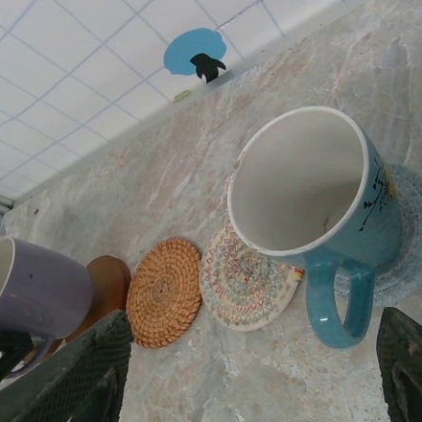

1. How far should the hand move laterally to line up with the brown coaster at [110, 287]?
15.5cm left to line up with the brown coaster at [110, 287].
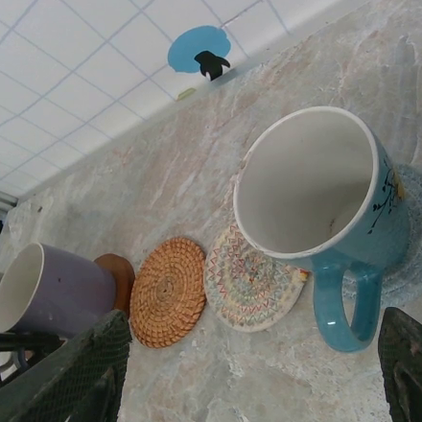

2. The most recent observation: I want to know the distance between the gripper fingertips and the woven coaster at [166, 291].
29.2cm in a straight line.
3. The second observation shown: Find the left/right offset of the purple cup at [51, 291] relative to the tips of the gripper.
Maybe 18.3cm left.
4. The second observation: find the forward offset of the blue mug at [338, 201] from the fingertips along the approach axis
The blue mug at [338, 201] is 16.7cm ahead.
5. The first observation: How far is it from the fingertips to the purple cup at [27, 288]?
I'd put it at 30.6cm.
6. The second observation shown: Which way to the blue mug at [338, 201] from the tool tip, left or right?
Right, that's it.
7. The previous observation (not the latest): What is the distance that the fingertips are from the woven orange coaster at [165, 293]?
About 29.0cm.
